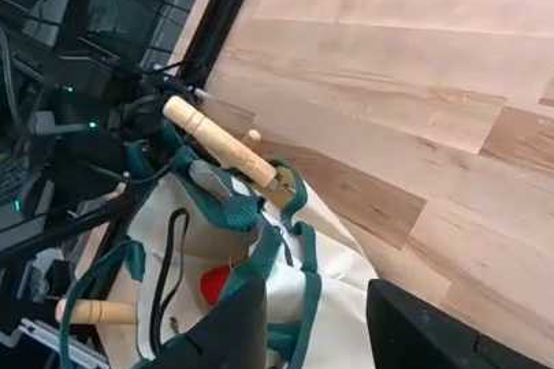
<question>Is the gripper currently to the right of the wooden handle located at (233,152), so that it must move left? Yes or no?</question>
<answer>Yes</answer>
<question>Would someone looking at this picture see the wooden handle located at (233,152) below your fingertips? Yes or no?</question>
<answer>No.</answer>
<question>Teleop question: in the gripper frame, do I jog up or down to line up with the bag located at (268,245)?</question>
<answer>The gripper should go down.</answer>
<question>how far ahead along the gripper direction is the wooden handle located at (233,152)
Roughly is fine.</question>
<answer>221 mm forward.</answer>
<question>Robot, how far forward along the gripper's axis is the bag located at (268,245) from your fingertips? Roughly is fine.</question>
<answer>Still 131 mm.</answer>
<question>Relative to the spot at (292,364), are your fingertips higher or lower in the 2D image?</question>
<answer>The fingertips are higher in the 2D image.</answer>
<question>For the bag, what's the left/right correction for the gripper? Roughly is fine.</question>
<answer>From here, 18 mm left.</answer>
